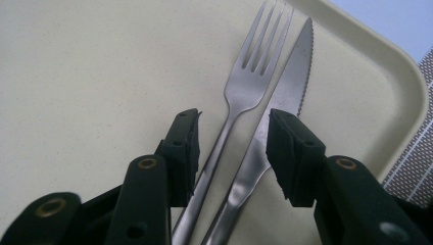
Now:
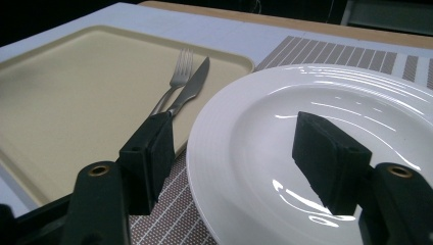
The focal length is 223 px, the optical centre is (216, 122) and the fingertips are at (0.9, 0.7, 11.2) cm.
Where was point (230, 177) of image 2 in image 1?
out of view
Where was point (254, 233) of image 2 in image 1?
out of view
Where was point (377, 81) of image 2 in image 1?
out of view
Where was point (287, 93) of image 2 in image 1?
out of view
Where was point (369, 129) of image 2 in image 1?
out of view
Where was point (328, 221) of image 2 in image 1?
out of view
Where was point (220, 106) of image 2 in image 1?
out of view
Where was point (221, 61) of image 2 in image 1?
[336, 41]
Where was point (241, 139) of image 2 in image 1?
out of view
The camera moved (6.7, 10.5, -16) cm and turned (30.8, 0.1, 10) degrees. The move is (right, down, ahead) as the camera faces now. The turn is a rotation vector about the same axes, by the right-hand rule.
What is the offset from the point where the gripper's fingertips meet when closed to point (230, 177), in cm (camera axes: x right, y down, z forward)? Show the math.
Same point in image 1: out of view, so can't triangulate
Depth ~ 15.2 cm
Right of the camera = (x - centre x) * depth / focal length = (230 - 216) * 15.2 / 223 = 1.0 cm
Down from the camera = (y - centre y) * depth / focal length = (177 - 122) * 15.2 / 223 = 3.7 cm
From the fingertips = (right, down, depth) - fingertips = (1.0, 3.7, 15.2) - (0.9, 0.7, 11.2) = (0.1, 3.0, 4.0) cm
Would the fingertips close on that exact spot? no
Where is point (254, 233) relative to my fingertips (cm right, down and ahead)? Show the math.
Same point in image 1: out of view, so can't triangulate
Depth ~ 12.3 cm
Right of the camera = (x - centre x) * depth / focal length = (254 - 216) * 12.3 / 223 = 2.1 cm
Down from the camera = (y - centre y) * depth / focal length = (233 - 122) * 12.3 / 223 = 6.1 cm
From the fingertips = (right, down, depth) - fingertips = (2.1, 6.1, 12.3) - (0.9, 0.7, 11.2) = (1.2, 5.4, 1.1) cm
Would the fingertips close on that exact spot? no
